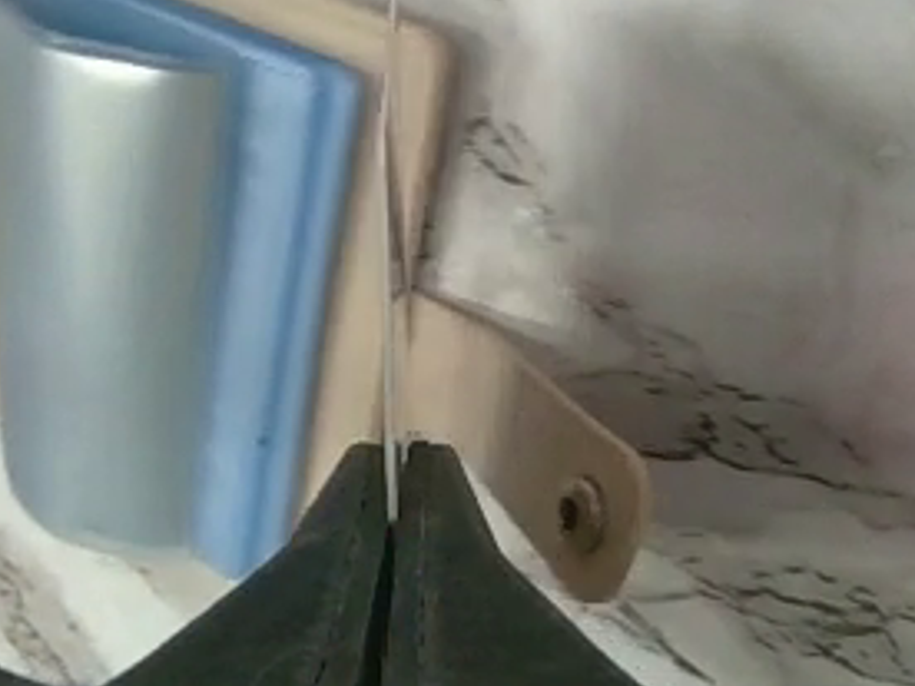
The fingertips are 1.8 inches off the table.
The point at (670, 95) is 0.0 inches above the table.
